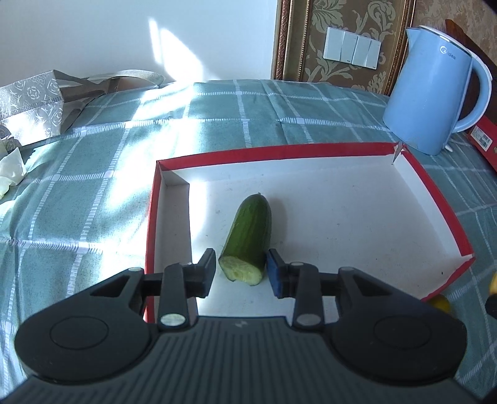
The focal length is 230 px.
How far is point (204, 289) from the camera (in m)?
0.095
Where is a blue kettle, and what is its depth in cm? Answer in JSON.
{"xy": [425, 103], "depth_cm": 28.7}
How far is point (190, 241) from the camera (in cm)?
19.9
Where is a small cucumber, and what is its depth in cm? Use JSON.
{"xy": [242, 258], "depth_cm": 15.3}
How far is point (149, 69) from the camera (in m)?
0.544
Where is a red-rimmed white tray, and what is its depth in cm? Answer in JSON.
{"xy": [344, 206], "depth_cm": 22.9}
